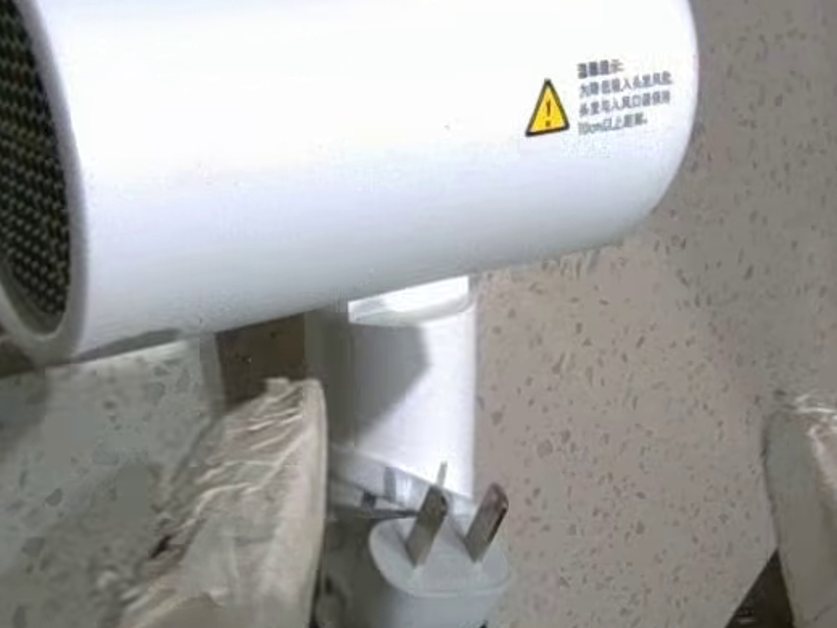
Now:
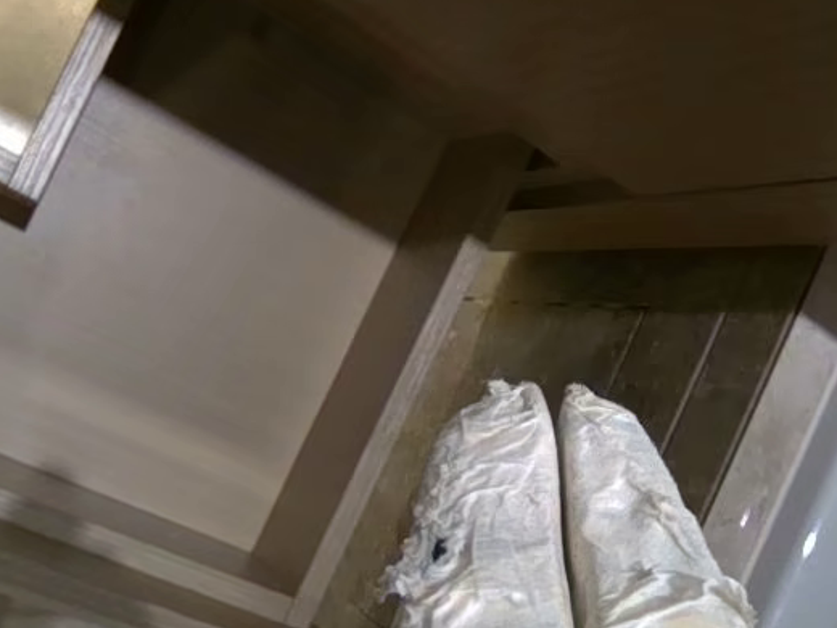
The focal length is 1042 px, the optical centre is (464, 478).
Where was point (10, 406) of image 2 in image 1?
out of view
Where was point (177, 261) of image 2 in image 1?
out of view
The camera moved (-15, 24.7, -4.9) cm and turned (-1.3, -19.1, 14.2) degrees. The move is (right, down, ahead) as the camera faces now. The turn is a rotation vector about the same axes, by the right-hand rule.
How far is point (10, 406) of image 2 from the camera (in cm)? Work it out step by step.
Same point in image 1: out of view, so can't triangulate
Depth ≈ 66.2 cm
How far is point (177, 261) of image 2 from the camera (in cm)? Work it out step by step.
Same point in image 1: out of view, so can't triangulate
Depth ≈ 69.3 cm
